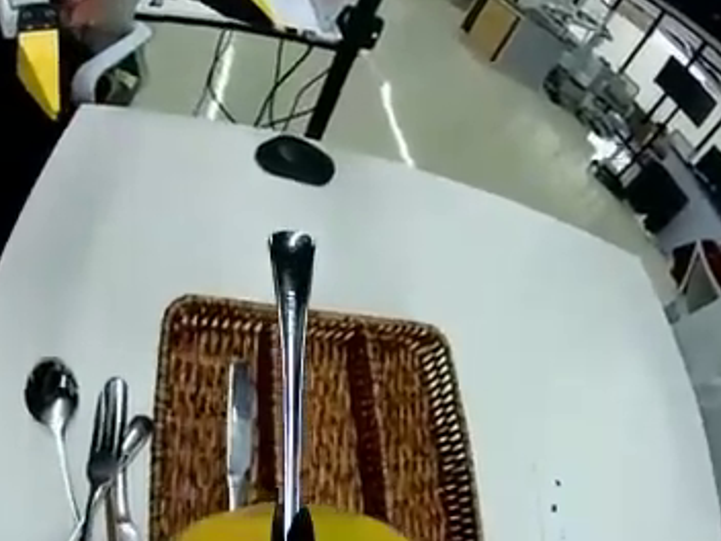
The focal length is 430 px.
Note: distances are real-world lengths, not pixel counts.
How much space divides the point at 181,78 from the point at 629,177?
13.882ft

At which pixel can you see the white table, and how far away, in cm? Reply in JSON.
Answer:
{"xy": [570, 357], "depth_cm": 56.1}

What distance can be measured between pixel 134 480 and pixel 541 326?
52.8 cm

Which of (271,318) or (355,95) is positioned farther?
(355,95)

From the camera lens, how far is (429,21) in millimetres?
4694

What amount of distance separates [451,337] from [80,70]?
75.8cm

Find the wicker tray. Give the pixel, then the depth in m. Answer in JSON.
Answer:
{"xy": [427, 480], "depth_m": 0.352}

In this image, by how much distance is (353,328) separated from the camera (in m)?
0.380

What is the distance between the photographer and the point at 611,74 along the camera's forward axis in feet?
14.574

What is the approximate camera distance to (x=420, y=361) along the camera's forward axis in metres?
0.421

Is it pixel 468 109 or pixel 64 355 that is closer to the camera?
pixel 64 355

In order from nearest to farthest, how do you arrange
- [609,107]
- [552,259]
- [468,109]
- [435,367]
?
1. [435,367]
2. [552,259]
3. [468,109]
4. [609,107]

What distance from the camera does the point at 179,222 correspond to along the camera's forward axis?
42.0 centimetres

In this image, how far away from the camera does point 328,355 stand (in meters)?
0.389

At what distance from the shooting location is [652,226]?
11.987ft

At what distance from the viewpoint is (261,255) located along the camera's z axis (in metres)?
0.437

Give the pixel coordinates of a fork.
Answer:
[291, 357]

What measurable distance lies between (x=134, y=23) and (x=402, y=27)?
3.951 metres

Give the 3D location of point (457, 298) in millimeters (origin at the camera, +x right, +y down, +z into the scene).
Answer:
(120, 32, 523)

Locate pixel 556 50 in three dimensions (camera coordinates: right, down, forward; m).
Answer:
(2.357, -2.583, 4.214)
